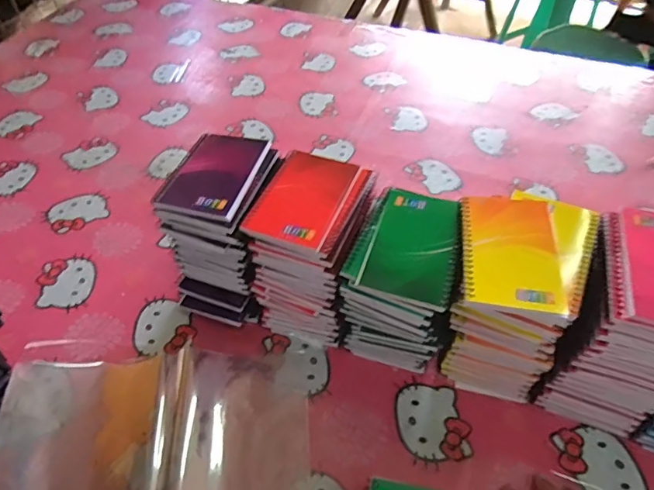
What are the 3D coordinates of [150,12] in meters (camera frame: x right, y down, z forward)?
(-0.433, -0.569, 1.175)

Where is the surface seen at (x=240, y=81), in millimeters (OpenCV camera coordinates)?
(-172, -325, 954)

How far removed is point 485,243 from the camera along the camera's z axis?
0.440 m

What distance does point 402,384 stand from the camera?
530mm

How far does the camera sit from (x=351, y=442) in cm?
49.1

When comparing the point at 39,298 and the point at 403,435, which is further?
the point at 39,298

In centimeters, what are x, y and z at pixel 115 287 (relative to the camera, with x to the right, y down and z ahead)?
(-26.6, 5.3, 60.4)

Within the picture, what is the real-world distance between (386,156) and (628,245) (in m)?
0.431

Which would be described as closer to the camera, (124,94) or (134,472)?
(134,472)

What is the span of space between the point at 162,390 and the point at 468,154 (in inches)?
23.33

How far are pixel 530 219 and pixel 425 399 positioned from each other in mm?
217

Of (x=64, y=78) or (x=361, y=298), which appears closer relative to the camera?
(x=361, y=298)

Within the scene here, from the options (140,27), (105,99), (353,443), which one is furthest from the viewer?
(140,27)

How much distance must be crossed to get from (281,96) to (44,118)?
42.9 centimetres

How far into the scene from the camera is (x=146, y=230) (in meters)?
0.677

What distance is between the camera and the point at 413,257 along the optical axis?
1.486 feet

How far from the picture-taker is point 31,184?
738 mm

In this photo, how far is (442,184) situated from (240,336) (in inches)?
15.57

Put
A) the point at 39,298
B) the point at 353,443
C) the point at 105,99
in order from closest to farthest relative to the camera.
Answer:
the point at 353,443 → the point at 39,298 → the point at 105,99

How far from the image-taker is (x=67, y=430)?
0.485m

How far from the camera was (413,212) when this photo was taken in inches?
19.10

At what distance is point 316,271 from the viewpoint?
47.3cm

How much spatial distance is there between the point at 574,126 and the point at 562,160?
10.7 cm
